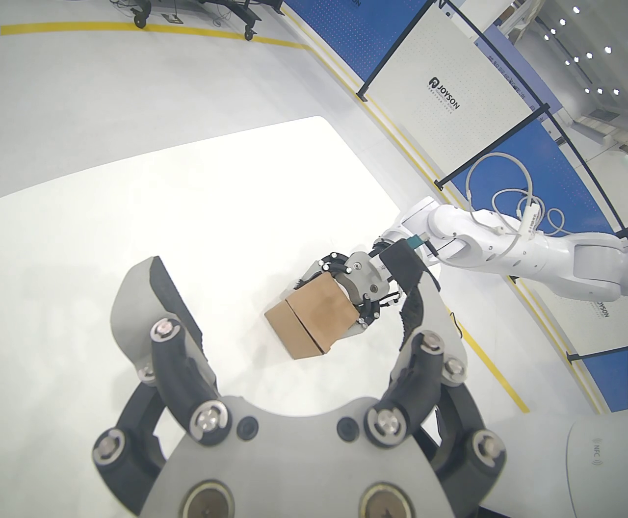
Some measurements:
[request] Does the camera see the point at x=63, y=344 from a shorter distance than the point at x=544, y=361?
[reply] yes
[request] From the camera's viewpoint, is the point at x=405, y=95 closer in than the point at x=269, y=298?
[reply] no
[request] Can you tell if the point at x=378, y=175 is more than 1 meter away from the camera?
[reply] yes
